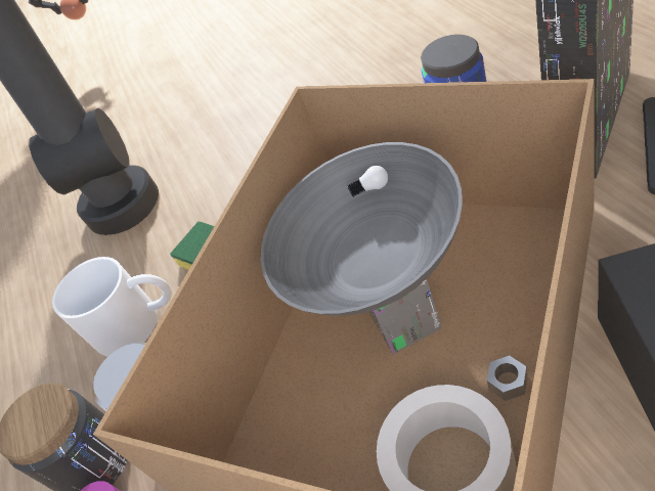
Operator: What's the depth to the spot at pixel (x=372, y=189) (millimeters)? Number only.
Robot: 635
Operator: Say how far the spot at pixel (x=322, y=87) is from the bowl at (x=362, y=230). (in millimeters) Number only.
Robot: 163
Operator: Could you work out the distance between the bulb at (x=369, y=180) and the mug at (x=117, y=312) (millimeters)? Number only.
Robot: 317
